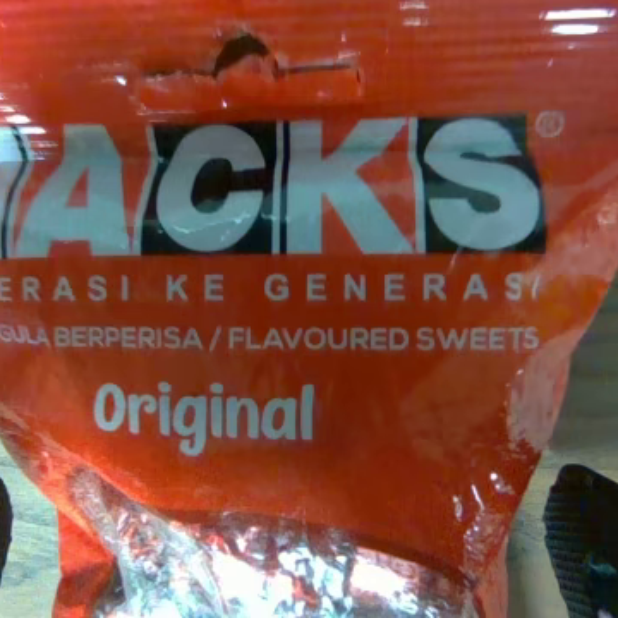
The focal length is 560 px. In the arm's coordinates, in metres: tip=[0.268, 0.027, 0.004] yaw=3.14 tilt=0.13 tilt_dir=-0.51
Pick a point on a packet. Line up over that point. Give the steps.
Packet: at (265, 208)
Where the gripper would land: (271, 510)
Gap right in the picture ≈ -0.001 m
Gap up in the picture ≈ 0.053 m
Picture right, in the arm's axes = (cos(yaw), sin(yaw)) = (cos(3.14), sin(3.14)) = (-1.000, 0.002)
Picture up, in the arm's axes = (-sin(yaw), cos(yaw)) = (-0.002, -1.000)
Move = gap right × picture right + gap up × picture up = -0.001 × (-1.000, 0.002) + 0.053 × (-0.002, -1.000) = (0.001, -0.053) m
New position = tip + move = (0.268, 0.027) + (0.001, -0.053) = (0.269, -0.026) m
Length of the move = √(0.001² + (-0.053)²) = 0.053 m
Already lined up (within 0.02 m)? 0.053 ≥ 0.02, so no
